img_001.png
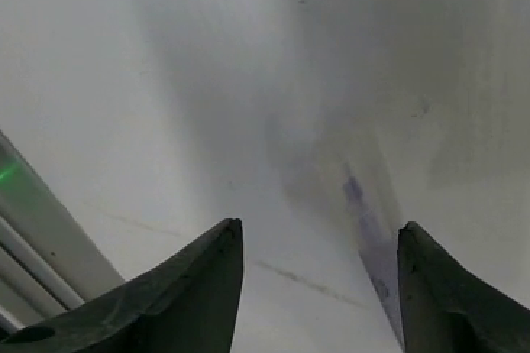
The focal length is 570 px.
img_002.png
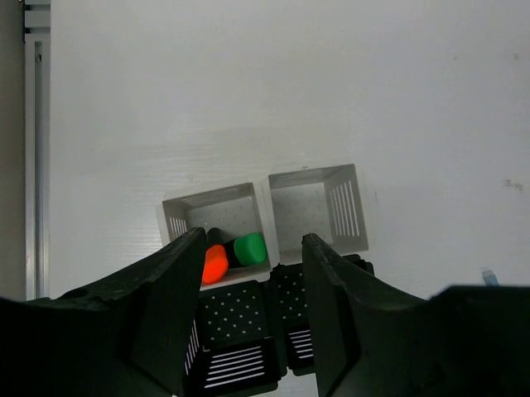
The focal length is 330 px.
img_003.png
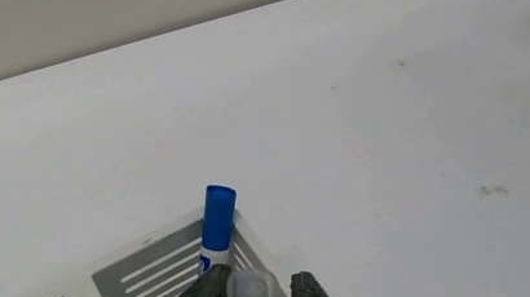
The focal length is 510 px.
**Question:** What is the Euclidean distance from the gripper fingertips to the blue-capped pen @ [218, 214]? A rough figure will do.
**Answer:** 11 centimeters

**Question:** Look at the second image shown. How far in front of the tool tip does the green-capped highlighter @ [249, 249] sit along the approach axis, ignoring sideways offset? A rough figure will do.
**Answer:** 6 centimeters

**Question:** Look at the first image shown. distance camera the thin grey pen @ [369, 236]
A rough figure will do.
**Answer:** 18 centimeters

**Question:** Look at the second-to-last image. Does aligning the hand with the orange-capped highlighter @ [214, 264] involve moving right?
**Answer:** no

